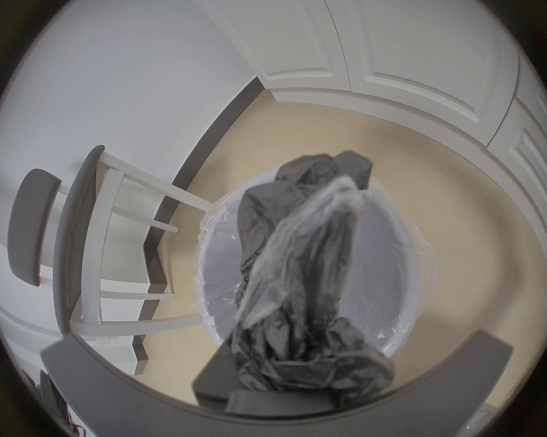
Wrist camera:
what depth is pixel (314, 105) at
48.3 cm
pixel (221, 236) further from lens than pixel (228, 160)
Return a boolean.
False
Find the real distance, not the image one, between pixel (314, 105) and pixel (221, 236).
60.2 cm
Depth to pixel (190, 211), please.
66.8 cm
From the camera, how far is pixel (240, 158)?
58.7 cm
